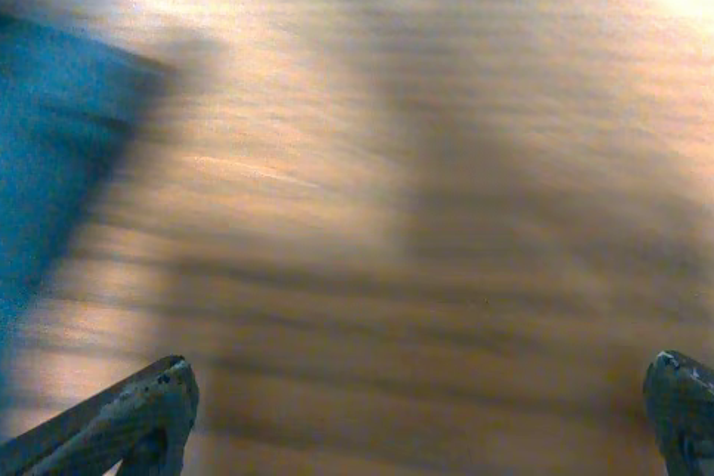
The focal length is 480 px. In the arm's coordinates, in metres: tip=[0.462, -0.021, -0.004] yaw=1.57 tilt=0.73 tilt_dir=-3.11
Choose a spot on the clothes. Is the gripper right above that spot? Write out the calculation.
Clothes: at (12, 181)
Going straight down, the gripper lands at: (417, 378)
Offset right in the picture ≈ -0.099 m
Offset up in the picture ≈ 0.044 m
Picture right, in the arm's axes = (cos(yaw), sin(yaw)) = (cos(1.57), sin(1.57)) = (0.001, 1.000)
Picture up, in the arm's axes = (-sin(yaw), cos(yaw)) = (-1.000, 0.001)
Move = offset right × picture right + offset up × picture up = -0.099 × (0.001, 1.000) + 0.044 × (-1.000, 0.001) = (-0.044, -0.099) m
Target = tip + move = (0.462, -0.021) + (-0.044, -0.099) = (0.418, -0.120) m
Length of the move = √((-0.044)² + (-0.099)²) = 0.108 m
Lined up (within 0.02 m)? 0.108 ≥ 0.02, so no
